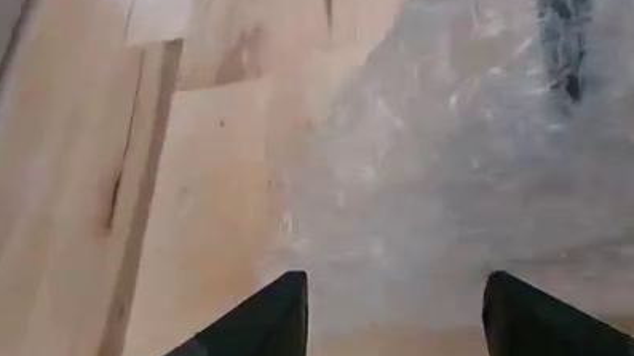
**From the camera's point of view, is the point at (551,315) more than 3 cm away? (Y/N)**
Y

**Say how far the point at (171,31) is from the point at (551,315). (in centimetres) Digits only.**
20.5

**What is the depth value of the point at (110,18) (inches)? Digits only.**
9.9

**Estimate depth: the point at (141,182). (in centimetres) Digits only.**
20.1

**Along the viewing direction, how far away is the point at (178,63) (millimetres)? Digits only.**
225

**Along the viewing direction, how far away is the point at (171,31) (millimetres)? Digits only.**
235

